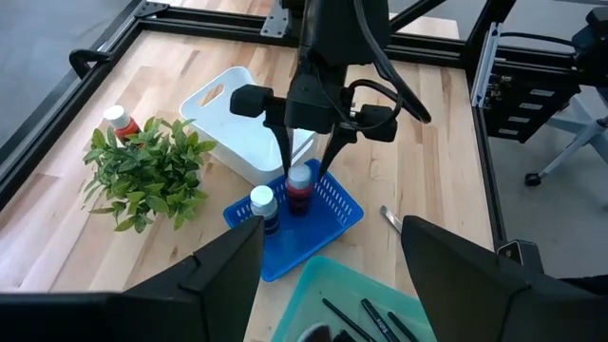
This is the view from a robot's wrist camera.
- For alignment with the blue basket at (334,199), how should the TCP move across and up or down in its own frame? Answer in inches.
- Move the gripper 1.1 inches to the right and 5.1 inches down.
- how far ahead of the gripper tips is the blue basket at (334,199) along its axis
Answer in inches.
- Around 12.1 inches to go.
